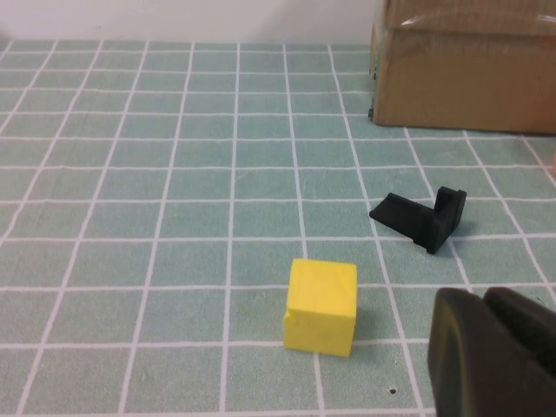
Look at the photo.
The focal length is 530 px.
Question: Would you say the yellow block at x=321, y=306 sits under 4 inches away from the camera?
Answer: No.

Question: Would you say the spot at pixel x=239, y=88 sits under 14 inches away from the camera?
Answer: No.

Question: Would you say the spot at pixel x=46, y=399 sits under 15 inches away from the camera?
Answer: Yes.

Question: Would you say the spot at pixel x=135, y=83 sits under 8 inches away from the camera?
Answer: No.

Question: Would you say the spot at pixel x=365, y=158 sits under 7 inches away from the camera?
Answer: No.

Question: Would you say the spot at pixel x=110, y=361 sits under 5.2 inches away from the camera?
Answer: No.

